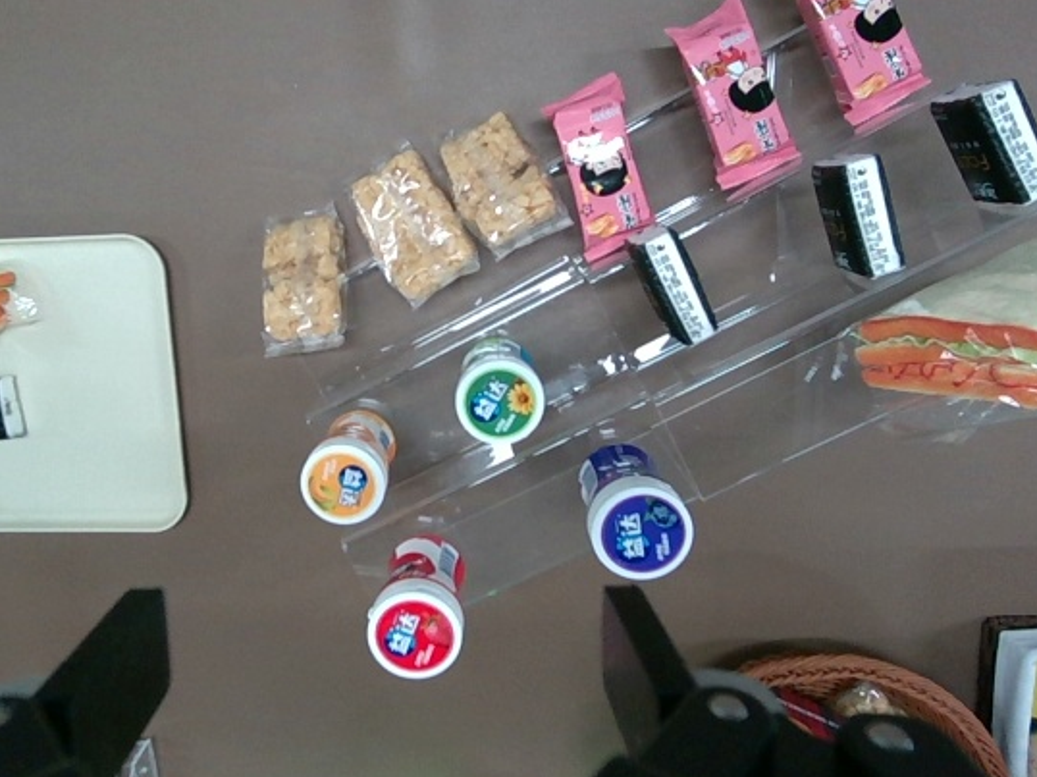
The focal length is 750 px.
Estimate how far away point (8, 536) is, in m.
0.69
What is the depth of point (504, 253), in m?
0.56
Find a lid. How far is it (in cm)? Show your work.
Position in the image: (342, 473)
Endpoints: (301, 481), (386, 481)
Apparent size = 386 - 301 = 85 px
Actual size ~ 5.4 cm
Depth = focal length * actual size / apparent size = 750 * 5.4 / 85 = 47.6 cm
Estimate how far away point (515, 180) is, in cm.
56.1
